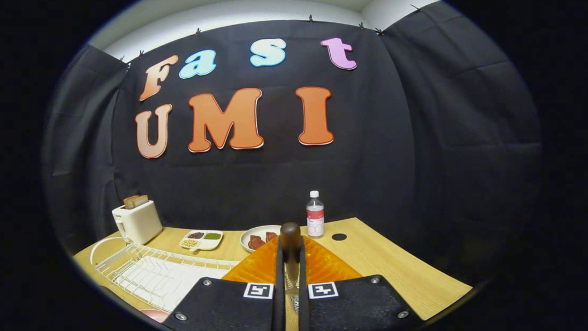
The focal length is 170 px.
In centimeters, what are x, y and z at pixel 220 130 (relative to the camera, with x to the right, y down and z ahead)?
(-30.8, -16.9, 67.8)

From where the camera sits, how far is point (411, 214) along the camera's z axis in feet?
2.556

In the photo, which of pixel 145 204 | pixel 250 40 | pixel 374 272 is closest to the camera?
pixel 374 272

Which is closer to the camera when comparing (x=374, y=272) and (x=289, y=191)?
(x=374, y=272)

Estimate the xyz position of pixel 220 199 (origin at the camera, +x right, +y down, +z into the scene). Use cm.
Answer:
(-31.6, 16.7, 68.9)

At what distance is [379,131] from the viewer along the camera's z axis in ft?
2.437

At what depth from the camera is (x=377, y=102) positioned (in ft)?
2.419

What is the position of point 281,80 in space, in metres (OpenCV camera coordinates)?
(-0.054, -0.434, 0.692)

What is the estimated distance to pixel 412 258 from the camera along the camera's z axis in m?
0.303

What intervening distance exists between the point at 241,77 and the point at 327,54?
454 mm

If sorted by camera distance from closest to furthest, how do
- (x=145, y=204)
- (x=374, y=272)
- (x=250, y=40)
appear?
1. (x=374, y=272)
2. (x=145, y=204)
3. (x=250, y=40)

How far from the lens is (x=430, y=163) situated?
0.681 meters

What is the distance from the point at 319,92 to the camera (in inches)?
27.93

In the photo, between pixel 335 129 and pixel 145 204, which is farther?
pixel 335 129

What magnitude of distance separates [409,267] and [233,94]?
3.044ft

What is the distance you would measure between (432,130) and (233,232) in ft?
3.446

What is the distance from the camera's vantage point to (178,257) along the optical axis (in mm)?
337

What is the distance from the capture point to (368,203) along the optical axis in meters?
0.752

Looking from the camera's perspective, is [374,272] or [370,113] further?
[370,113]

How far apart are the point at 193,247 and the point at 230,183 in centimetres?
34.1

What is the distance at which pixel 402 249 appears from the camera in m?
0.357

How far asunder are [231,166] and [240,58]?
60.2 centimetres

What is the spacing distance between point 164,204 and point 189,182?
22.0 cm
